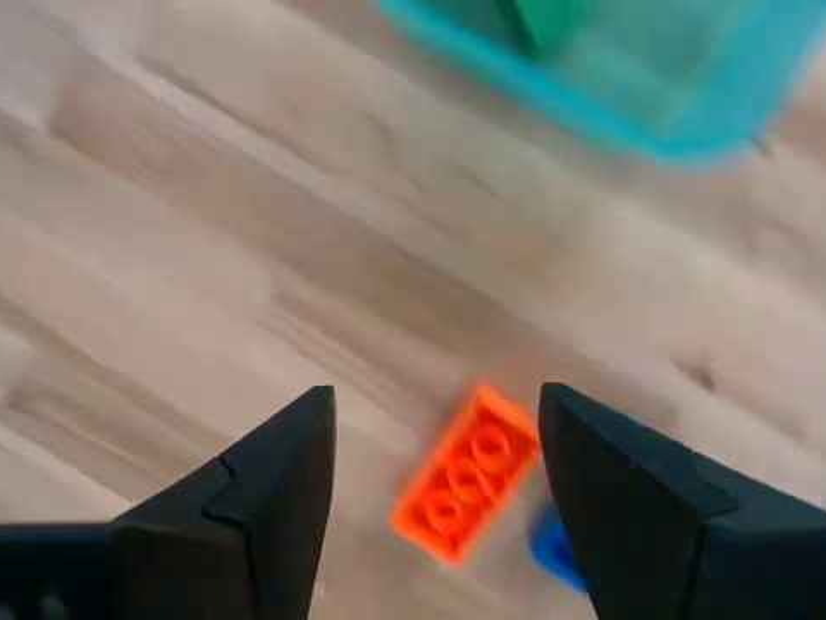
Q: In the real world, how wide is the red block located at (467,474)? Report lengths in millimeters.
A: 34 mm
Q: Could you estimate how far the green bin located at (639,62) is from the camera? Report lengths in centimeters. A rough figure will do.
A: 21 cm
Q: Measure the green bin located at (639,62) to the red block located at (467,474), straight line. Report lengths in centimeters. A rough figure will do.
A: 17 cm
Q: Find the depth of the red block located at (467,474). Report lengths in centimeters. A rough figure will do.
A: 22 cm
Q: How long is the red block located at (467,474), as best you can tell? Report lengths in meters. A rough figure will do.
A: 0.07 m
